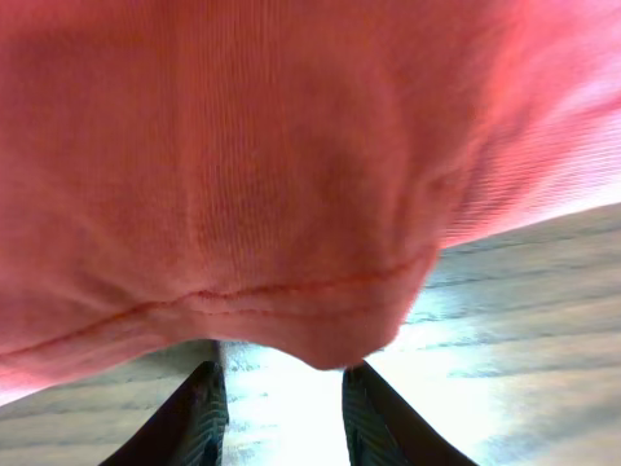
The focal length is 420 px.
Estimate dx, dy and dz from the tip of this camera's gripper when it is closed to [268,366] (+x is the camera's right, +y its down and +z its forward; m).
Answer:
(-0.003, -0.002, 0.004)

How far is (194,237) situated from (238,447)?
0.061m

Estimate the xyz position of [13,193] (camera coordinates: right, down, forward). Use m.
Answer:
(-0.057, -0.008, 0.076)

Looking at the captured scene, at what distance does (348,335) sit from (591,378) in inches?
2.64

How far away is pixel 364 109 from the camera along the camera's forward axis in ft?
0.248

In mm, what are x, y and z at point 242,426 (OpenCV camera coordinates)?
(-17, 49, 105)

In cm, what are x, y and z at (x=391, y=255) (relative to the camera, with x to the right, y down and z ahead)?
(1.6, 0.5, 8.6)

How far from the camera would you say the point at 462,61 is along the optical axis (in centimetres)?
7.3

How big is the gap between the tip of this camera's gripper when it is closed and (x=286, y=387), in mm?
8

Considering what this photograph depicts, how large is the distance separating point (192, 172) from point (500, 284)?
71 millimetres

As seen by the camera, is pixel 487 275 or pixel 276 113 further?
pixel 487 275

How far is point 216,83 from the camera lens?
0.072m

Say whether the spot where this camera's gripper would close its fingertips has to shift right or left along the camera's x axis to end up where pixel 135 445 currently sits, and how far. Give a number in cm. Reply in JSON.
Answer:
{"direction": "left", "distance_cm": 1.7}

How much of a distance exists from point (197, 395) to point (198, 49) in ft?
0.196

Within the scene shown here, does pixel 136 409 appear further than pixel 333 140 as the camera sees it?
Yes

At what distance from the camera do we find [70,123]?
73 millimetres

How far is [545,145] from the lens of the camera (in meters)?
0.079

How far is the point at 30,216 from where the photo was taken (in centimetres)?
7.8

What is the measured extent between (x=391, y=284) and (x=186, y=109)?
0.053m

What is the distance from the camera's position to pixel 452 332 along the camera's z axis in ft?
0.329

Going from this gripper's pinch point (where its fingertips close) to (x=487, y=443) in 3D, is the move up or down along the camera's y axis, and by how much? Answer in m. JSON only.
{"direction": "down", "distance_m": 0.022}

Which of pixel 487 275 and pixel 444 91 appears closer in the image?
pixel 444 91

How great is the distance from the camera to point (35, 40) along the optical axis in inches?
2.64

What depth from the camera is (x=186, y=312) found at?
3.48 inches

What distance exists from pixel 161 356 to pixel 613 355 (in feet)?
0.360
